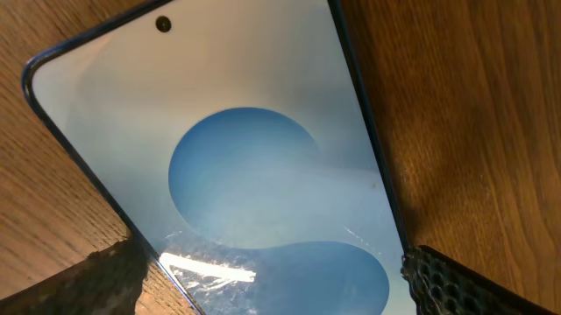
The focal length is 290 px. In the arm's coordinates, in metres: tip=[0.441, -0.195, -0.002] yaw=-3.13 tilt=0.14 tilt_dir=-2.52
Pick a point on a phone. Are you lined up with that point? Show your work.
Phone: at (199, 101)
Going straight down, the gripper lands at: (276, 250)
Offset right in the picture ≈ -0.022 m
Offset up in the picture ≈ 0.052 m
Picture right, in the arm's axes = (cos(yaw), sin(yaw)) = (cos(-3.13), sin(-3.13)) = (-1.000, -0.012)
Picture up, in the arm's axes = (-sin(yaw), cos(yaw)) = (0.012, -1.000)
Move = offset right × picture right + offset up × picture up = -0.022 × (-1.000, -0.012) + 0.052 × (0.012, -1.000) = (0.023, -0.052) m
New position = tip + move = (0.441, -0.195) + (0.023, -0.052) = (0.464, -0.247) m
Distance to move = √(0.023² + (-0.052)²) = 0.057 m
Lined up (within 0.02 m)? 0.057 ≥ 0.02, so no
